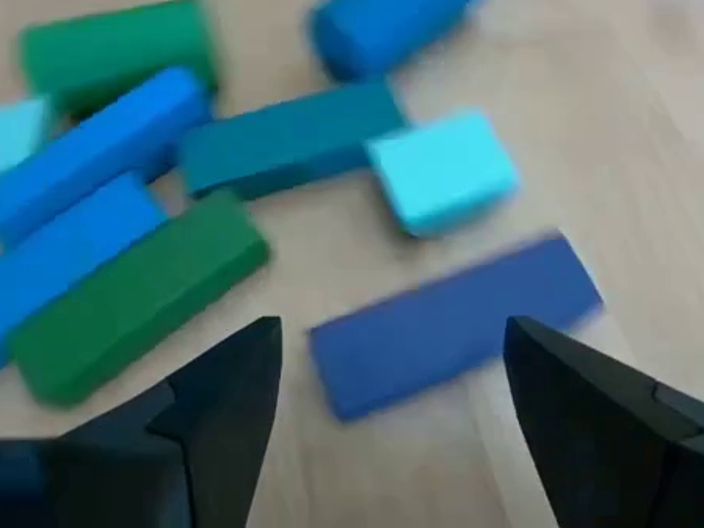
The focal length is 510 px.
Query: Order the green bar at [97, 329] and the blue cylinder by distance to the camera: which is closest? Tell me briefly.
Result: The green bar, it seems.
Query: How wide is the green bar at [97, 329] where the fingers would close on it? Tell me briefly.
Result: Maybe 3 centimeters.
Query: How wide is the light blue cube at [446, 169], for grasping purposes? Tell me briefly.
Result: The light blue cube at [446, 169]: about 4 centimeters.
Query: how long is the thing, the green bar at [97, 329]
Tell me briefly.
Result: around 7 centimeters
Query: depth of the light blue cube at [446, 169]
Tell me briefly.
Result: About 15 centimeters.
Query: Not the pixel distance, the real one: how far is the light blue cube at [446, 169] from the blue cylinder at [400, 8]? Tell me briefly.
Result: 6 centimeters or so.
